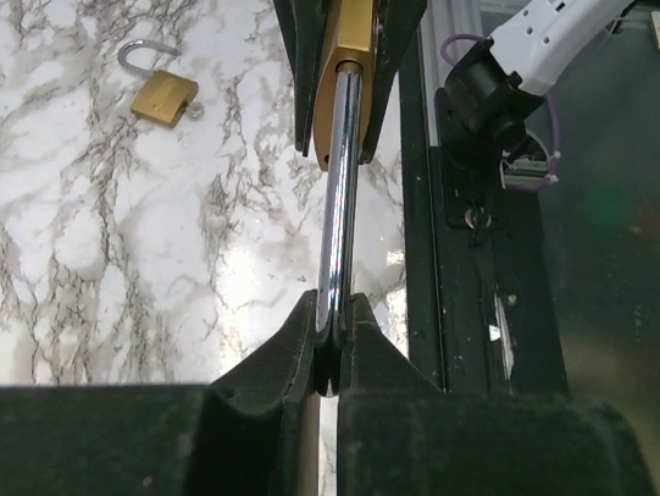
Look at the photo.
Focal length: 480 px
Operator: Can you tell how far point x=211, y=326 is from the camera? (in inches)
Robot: 18.3 inches.
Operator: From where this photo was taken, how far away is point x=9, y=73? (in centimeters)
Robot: 57.1 centimeters.
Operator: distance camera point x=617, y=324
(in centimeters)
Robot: 49.8 centimeters.
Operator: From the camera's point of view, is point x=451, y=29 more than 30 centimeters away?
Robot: Yep.
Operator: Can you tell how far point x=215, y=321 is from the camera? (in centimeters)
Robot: 46.8 centimeters.
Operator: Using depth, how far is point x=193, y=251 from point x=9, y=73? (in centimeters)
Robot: 32.1 centimeters.
